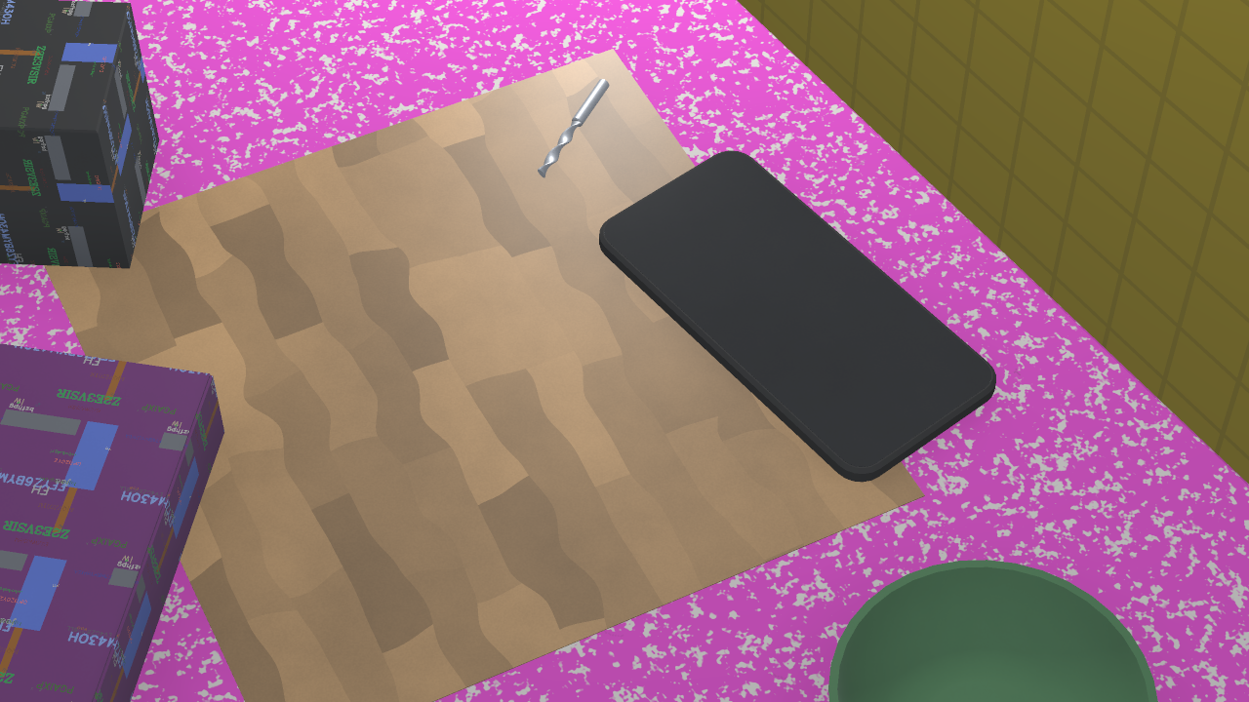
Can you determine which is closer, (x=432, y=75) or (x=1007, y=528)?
(x=1007, y=528)

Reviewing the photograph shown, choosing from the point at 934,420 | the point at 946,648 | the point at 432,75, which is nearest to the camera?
the point at 946,648

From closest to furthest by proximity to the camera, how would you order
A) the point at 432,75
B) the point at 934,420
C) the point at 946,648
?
the point at 946,648
the point at 934,420
the point at 432,75

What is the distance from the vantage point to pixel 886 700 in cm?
85.4

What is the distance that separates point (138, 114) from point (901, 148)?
0.75 meters

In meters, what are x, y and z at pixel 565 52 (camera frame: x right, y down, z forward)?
(-0.025, -0.126, 1.059)

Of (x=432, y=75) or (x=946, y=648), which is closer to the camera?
(x=946, y=648)

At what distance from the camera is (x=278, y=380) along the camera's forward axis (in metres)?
0.95

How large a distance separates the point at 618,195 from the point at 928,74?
1.980 feet

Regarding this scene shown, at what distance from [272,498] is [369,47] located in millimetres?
235

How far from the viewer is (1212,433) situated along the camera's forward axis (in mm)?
1486

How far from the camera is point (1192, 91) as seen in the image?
1.35 m

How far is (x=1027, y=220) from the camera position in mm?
1551

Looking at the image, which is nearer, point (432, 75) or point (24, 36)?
point (24, 36)

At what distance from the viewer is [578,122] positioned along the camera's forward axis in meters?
1.03

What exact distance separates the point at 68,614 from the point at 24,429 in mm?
82

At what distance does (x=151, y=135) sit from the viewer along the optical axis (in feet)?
3.32

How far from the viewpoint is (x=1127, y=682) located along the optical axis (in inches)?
33.12

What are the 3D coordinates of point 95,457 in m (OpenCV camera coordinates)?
(-0.186, 0.038, 0.882)

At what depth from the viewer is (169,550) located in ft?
2.89

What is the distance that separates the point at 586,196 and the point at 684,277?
6.3 centimetres

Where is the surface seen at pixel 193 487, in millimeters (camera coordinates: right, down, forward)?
(-155, 49, 902)

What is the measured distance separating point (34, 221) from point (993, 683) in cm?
40.2
